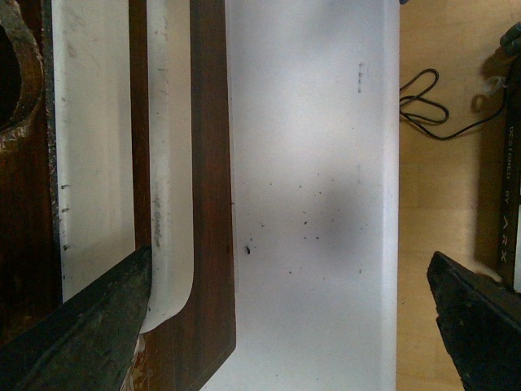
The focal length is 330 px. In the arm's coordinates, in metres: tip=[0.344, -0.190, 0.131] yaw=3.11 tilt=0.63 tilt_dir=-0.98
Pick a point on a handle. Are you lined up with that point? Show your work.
Handle: pixel (167, 162)
Going straight down, the gripper lands at: (348, 224)
Gap right in the image ~ -0.032 m
Gap up in the image ~ 0.028 m
Image right, in the arm's axes = (cos(yaw), sin(yaw)) = (cos(3.11), sin(3.11)) = (-1.000, 0.032)
Image up, in the arm's axes = (-sin(yaw), cos(yaw)) = (-0.032, -1.000)
Move = gap right * image right + gap up * image up = -0.032 * (-1.000, 0.032) + 0.028 * (-0.032, -1.000) = (0.031, -0.029) m
Goal = tip + move = (0.344, -0.190) + (0.031, -0.029) = (0.375, -0.219) m
Distance to move = sqrt(0.031**2 + (-0.029)**2) = 0.042 m
Lined up (within 0.02 m)? 0.042 >= 0.02, so no
